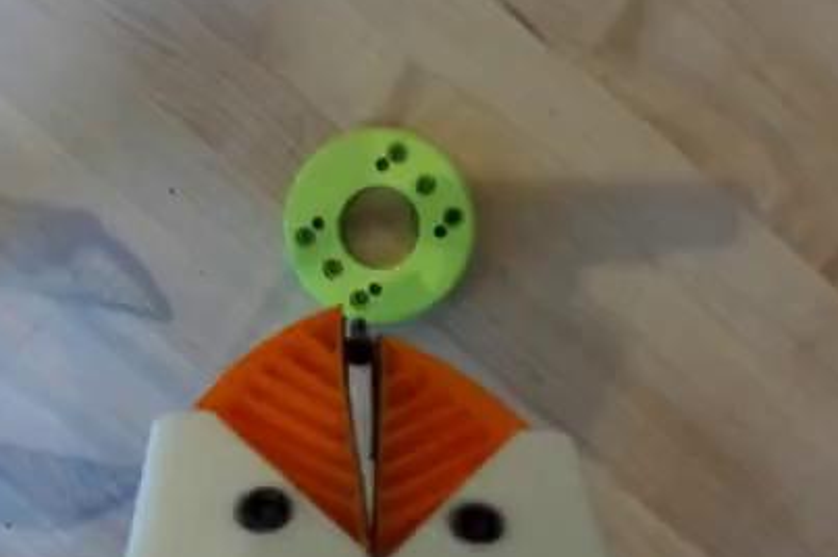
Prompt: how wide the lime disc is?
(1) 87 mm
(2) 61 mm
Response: 1

